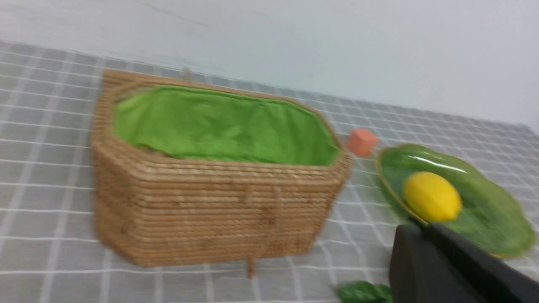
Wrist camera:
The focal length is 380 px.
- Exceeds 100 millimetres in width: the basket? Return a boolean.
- true
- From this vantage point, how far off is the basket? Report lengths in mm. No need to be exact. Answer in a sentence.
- The distance from the camera to the basket is 369 millimetres.
